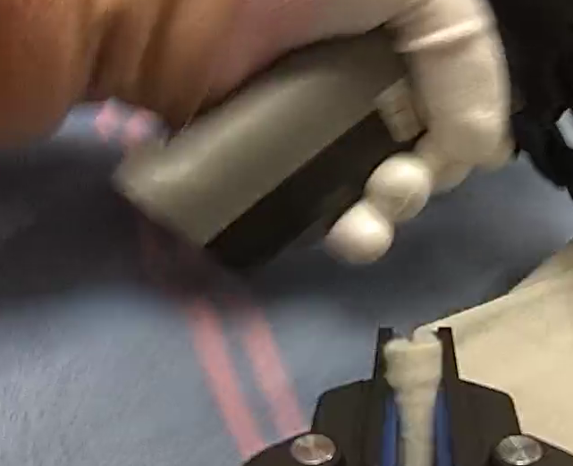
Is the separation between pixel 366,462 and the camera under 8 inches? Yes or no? Yes.
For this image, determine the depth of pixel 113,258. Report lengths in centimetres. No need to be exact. Its depth is about 15 centimetres.
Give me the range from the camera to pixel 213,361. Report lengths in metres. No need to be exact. The camera is 0.15 metres from pixel 213,361.
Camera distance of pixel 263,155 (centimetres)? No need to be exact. I'd estimate 12 centimetres.
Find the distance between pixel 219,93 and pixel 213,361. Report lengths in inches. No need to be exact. 3 inches
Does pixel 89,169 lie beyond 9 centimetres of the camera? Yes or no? Yes.
